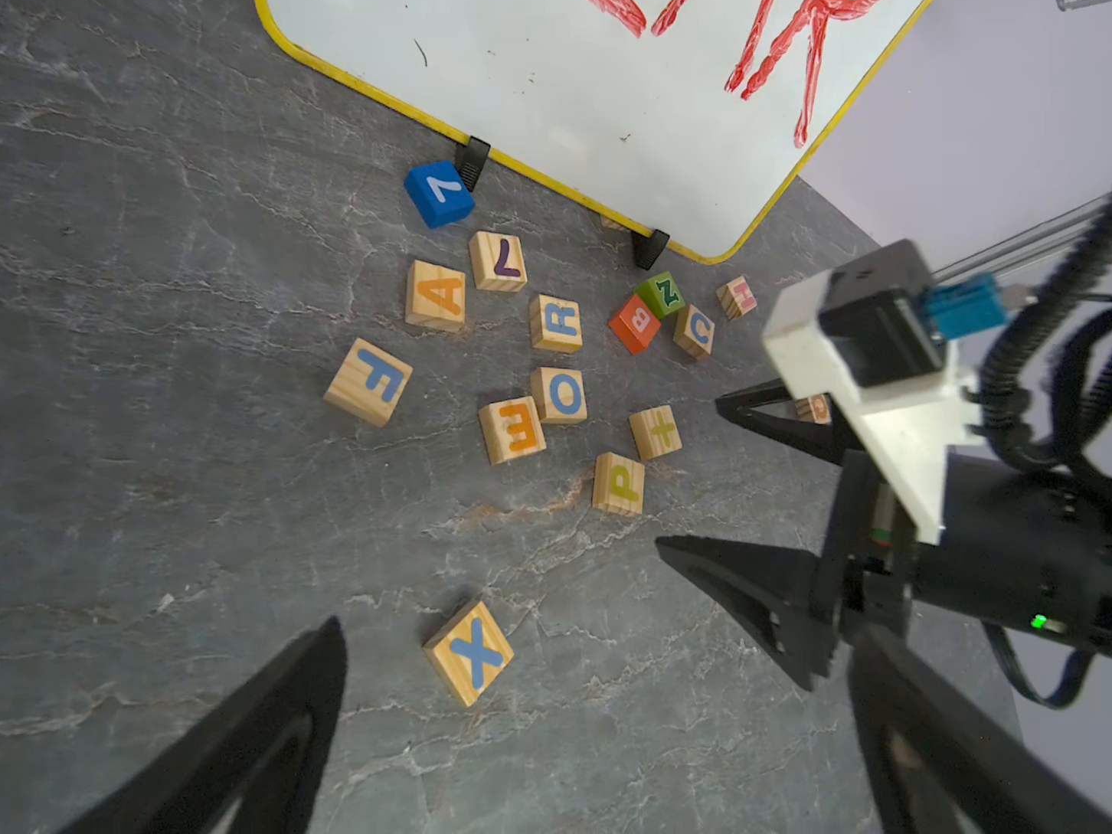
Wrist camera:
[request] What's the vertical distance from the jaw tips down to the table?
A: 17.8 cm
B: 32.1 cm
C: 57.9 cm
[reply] A: 17.8 cm
